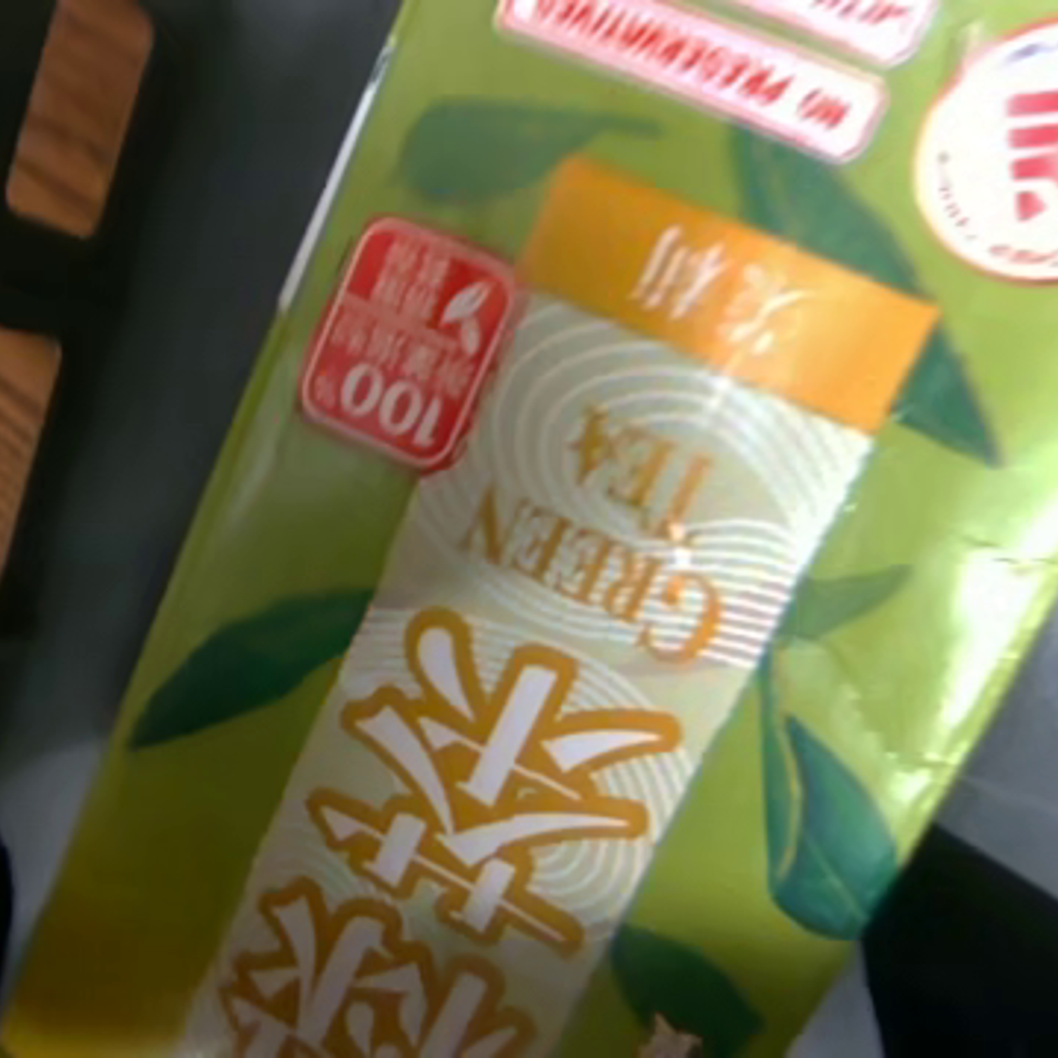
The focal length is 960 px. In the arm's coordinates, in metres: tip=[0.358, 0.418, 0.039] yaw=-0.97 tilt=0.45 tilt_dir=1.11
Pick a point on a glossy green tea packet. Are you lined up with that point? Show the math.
Glossy green tea packet: pixel (777, 268)
Where the gripper would land: (414, 870)
Offset right in the image: about 0.031 m
Offset up in the image: about 0.055 m
Image right, in the arm's axes = (cos(yaw), sin(yaw)) = (cos(-0.97), sin(-0.97)) = (0.565, -0.825)
Image up, in the arm's axes = (-sin(yaw), cos(yaw)) = (0.825, 0.565)
Move = offset right * image right + offset up * image up = 0.031 * (0.565, -0.825) + 0.055 * (0.825, 0.565) = (0.063, 0.006) m
Goal = tip + move = (0.358, 0.418) + (0.063, 0.006) = (0.421, 0.424) m
Length of the move = sqrt(0.063^2 + 0.006^2) = 0.063 m
Lined up (within 0.02 m)? 0.063 >= 0.02, so no
